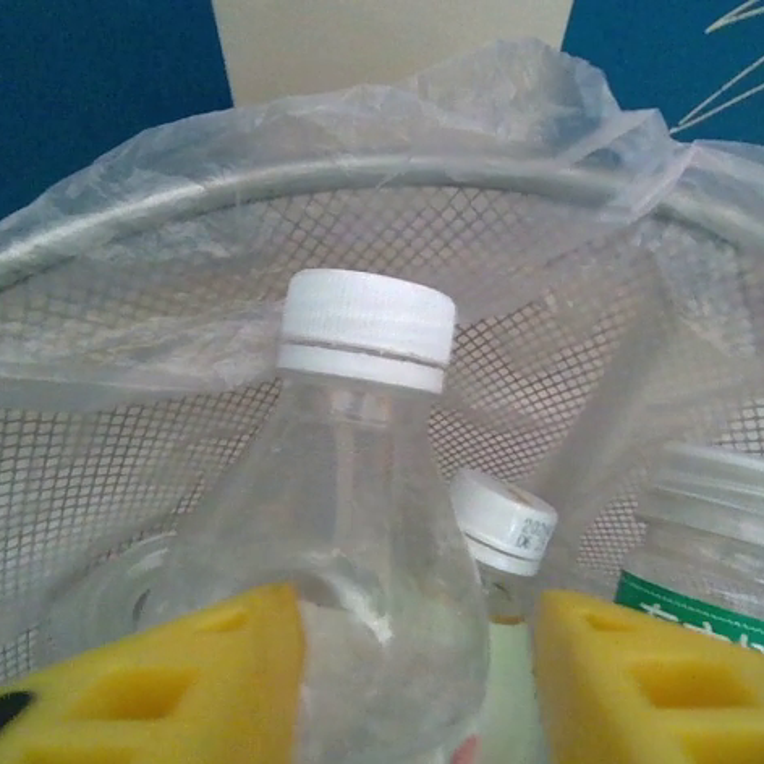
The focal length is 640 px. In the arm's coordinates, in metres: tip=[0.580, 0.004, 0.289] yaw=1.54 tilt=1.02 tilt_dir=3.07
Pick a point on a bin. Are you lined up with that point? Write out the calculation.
Bin: at (374, 180)
Spot straight below the gripper: (413, 634)
Offset right in the picture ≈ -0.009 m
Offset up in the picture ≈ 0.087 m
Picture right, in the arm's axes = (cos(yaw), sin(yaw)) = (cos(1.54), sin(1.54)) = (0.031, 1.000)
Picture up, in the arm's axes = (-sin(yaw), cos(yaw)) = (-1.000, 0.031)
Move = offset right · picture right + offset up · picture up = -0.009 · (0.031, 1.000) + 0.087 · (-1.000, 0.031) = (-0.087, -0.006) m
New position = tip + move = (0.580, 0.004) + (-0.087, -0.006) = (0.493, -0.002) m
Length of the move = √((-0.087)² + (-0.006)²) = 0.087 m
Lined up (within 0.02 m)? 0.087 ≥ 0.02, so no
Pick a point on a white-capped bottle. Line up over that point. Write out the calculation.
White-capped bottle: at (358, 488)
Spot straight below the gripper: (413, 634)
Offset right in the picture ≈ -0.010 m
Offset up in the picture ≈ 0.021 m
Picture right, in the arm's axes = (cos(yaw), sin(yaw)) = (cos(1.54), sin(1.54)) = (0.031, 1.000)
Picture up, in the arm's axes = (-sin(yaw), cos(yaw)) = (-1.000, 0.031)
Move = offset right · picture right + offset up · picture up = -0.010 · (0.031, 1.000) + 0.021 · (-1.000, 0.031) = (-0.021, -0.009) m
New position = tip + move = (0.580, 0.004) + (-0.021, -0.009) = (0.559, -0.005) m
Length of the move = √((-0.021)² + (-0.009)²) = 0.023 m
Lined up before moving (within 0.02 m)? 0.023 ≥ 0.02, so no
